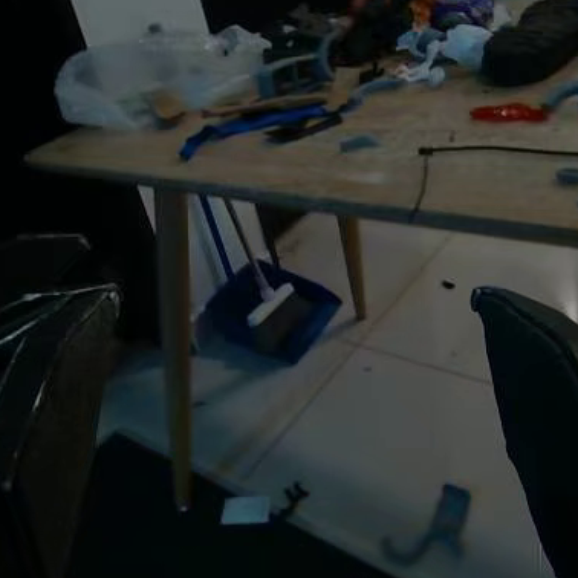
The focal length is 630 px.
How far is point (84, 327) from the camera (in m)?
0.099
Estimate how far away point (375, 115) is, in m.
0.641
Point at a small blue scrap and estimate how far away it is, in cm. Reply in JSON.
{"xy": [441, 519], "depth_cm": 96.5}
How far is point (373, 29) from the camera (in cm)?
81.2
